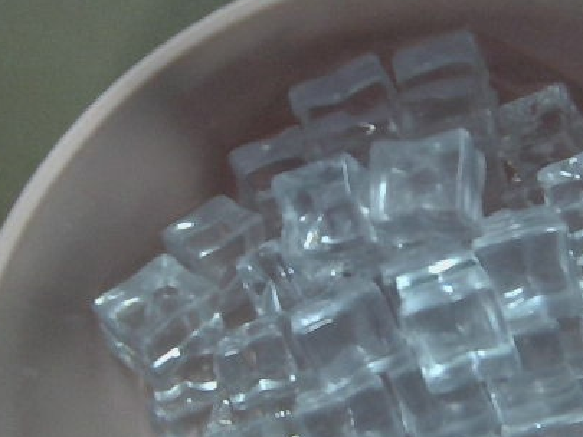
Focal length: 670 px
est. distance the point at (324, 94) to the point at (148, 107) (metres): 0.048
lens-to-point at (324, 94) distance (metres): 0.164
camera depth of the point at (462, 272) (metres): 0.153
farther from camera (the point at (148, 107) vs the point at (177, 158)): point at (177, 158)
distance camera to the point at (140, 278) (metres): 0.177
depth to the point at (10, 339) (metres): 0.141
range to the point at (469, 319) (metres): 0.151
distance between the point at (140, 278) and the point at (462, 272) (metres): 0.083
